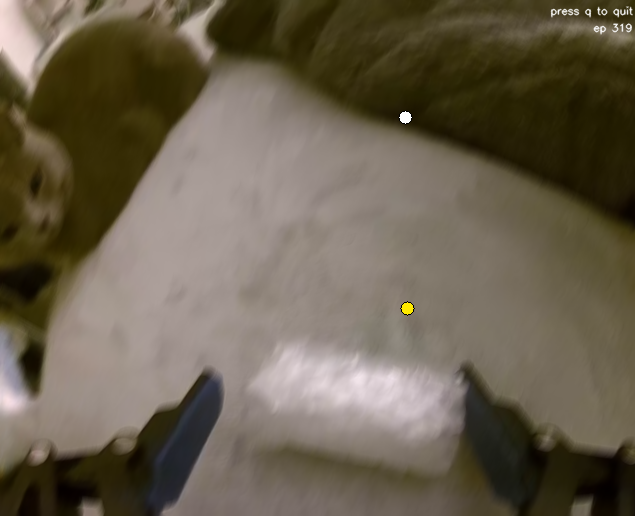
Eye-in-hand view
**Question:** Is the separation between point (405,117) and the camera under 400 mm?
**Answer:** Yes

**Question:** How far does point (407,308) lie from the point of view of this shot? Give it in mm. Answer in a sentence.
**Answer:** Point (407,308) appears at a camera distance of 128 mm.

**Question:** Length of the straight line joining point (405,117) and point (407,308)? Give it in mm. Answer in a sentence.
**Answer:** The distance separating point (405,117) and point (407,308) is roughly 110 mm.

